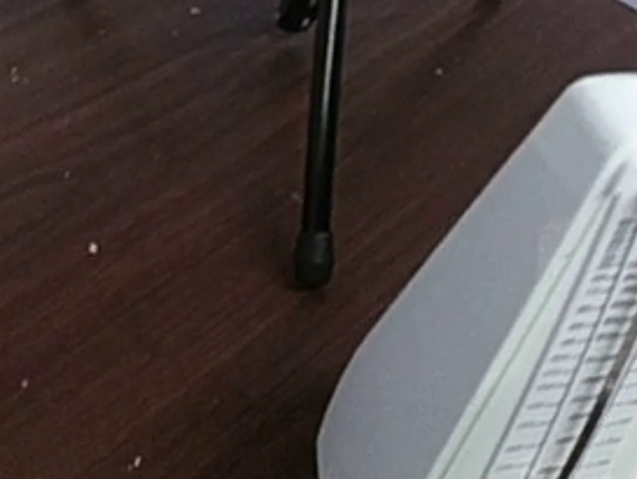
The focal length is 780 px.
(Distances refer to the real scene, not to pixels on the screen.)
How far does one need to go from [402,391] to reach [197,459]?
0.370 ft

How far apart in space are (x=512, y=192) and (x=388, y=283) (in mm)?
203

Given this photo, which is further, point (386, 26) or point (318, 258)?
point (386, 26)

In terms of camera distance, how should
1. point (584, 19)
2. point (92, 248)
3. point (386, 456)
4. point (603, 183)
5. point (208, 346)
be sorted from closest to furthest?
point (603, 183) < point (386, 456) < point (208, 346) < point (92, 248) < point (584, 19)

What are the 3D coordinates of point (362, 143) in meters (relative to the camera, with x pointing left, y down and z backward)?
(-0.025, -0.055, -0.445)

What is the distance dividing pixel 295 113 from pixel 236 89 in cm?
3.9

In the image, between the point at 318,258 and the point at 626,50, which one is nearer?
the point at 318,258

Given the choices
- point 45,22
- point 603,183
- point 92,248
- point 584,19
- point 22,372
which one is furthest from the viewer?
point 584,19

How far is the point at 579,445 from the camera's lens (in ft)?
0.62

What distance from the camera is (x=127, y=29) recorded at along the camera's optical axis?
0.49 m

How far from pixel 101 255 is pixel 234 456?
119 millimetres

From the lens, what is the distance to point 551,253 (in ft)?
0.51

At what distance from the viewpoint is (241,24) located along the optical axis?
51.7 centimetres

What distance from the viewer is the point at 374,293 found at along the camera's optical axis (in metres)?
0.37

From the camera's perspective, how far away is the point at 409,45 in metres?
0.53

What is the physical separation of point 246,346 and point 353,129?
0.17 meters

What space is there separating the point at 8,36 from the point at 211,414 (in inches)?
11.68

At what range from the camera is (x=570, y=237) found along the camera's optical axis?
0.15 metres

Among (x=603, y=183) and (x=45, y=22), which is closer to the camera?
(x=603, y=183)

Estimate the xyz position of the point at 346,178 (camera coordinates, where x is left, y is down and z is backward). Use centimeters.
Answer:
(-1.5, -3.3, -42.1)

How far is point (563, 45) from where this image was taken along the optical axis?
564 mm

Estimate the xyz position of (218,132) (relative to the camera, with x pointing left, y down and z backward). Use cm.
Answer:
(5.7, -5.9, -43.5)

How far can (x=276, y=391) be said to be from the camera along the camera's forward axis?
0.32 m
